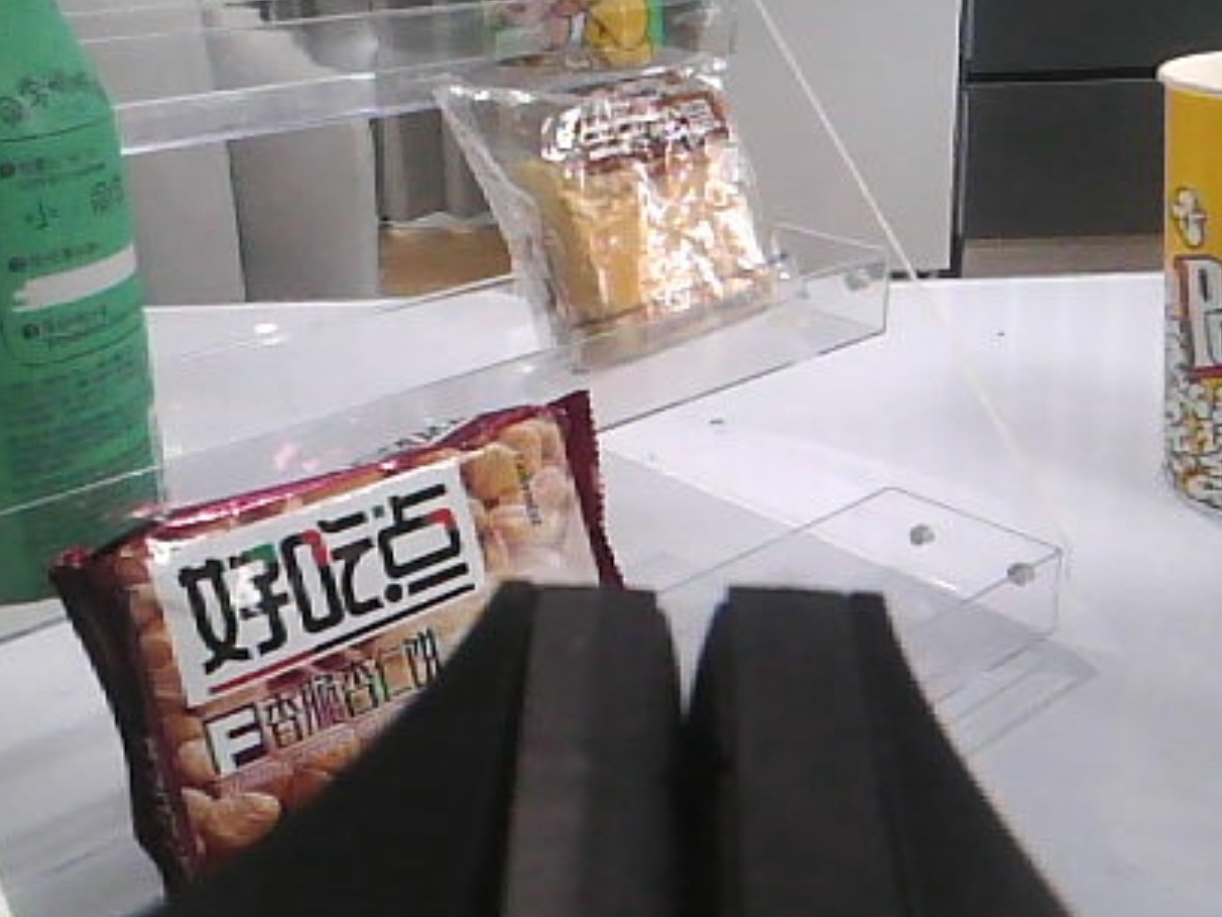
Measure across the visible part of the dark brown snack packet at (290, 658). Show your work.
Actual size ≈ 13.1 cm
Edge pixels: (117, 716), (608, 554)
Size in the image = √((608 - 117)² + (716 - 554)²) = 517 px
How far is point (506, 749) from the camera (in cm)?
9.1
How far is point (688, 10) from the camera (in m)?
0.547
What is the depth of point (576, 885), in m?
0.080
